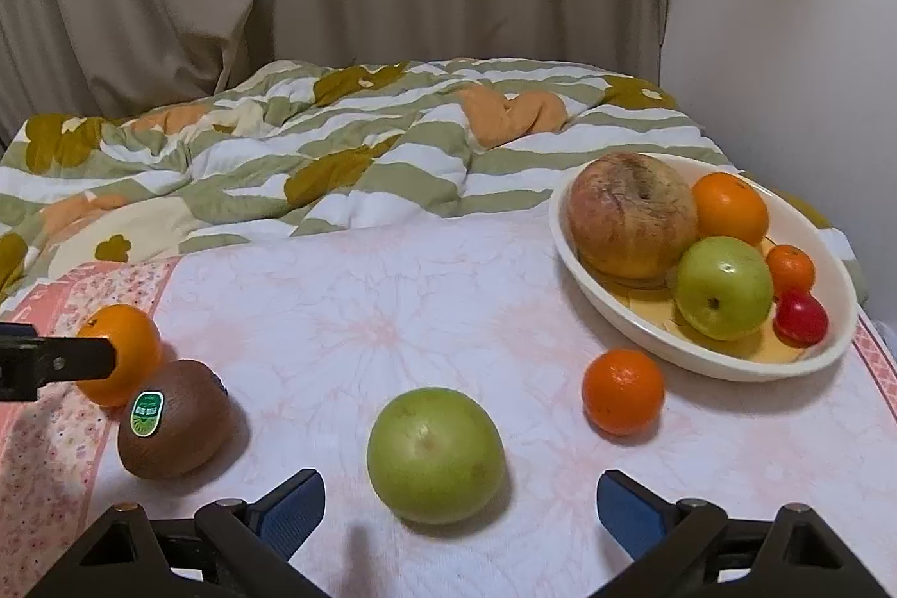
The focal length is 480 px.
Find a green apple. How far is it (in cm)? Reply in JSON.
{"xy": [723, 290], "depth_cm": 20.3}
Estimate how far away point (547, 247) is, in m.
0.288
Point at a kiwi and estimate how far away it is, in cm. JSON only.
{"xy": [178, 420], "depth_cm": 17.8}
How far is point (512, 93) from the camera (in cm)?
87.4
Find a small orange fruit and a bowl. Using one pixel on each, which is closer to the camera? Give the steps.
Small orange fruit: at (623, 382), depth: about 19.0 cm
Bowl: at (833, 287), depth: about 23.0 cm
Comparison: 19.0 < 23.0
Closer to the camera: small orange fruit
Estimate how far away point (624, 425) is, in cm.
19.5
